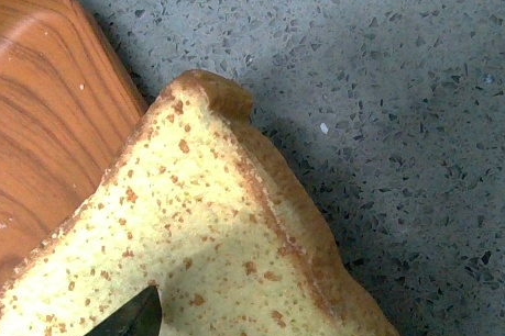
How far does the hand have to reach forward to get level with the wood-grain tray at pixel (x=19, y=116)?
77 millimeters
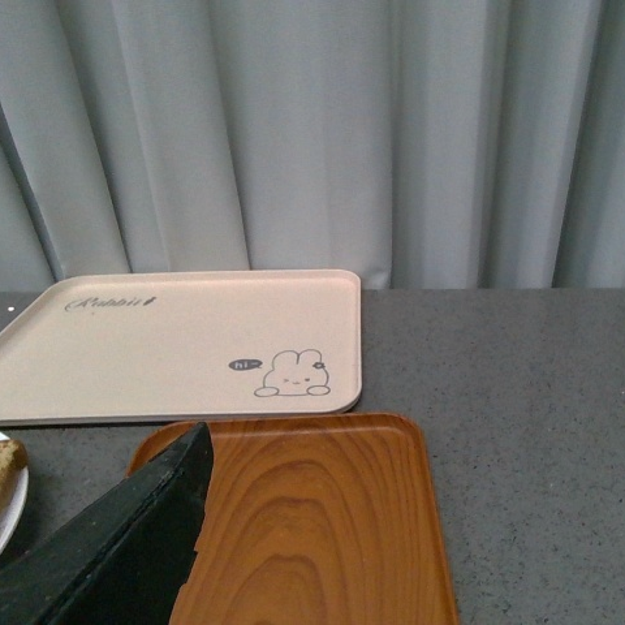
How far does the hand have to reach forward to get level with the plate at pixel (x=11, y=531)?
137 millimeters
